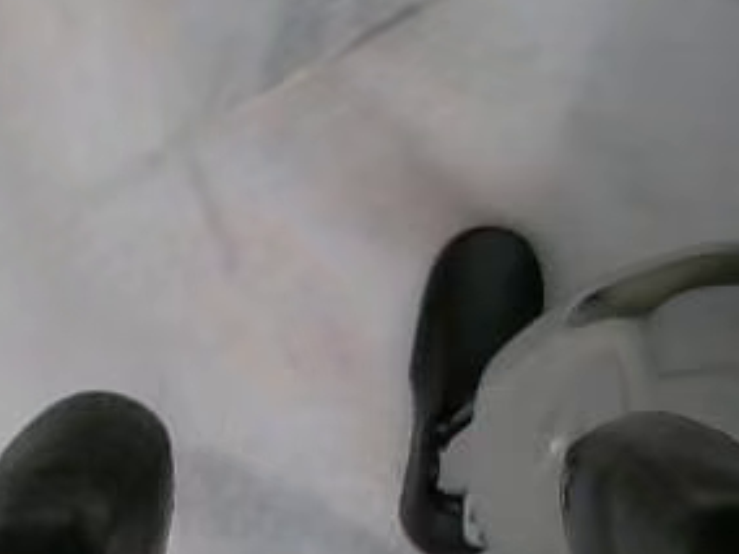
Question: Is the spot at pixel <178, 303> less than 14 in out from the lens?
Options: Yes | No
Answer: No

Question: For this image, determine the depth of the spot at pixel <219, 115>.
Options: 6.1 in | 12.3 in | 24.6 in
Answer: 24.6 in

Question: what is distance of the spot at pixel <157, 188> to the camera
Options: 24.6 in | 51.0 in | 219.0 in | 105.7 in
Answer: 24.6 in

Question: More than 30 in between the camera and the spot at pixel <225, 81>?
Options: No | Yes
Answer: No

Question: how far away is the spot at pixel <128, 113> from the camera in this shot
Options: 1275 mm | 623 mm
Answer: 623 mm

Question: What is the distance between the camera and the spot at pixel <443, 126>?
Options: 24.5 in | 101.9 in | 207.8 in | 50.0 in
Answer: 24.5 in

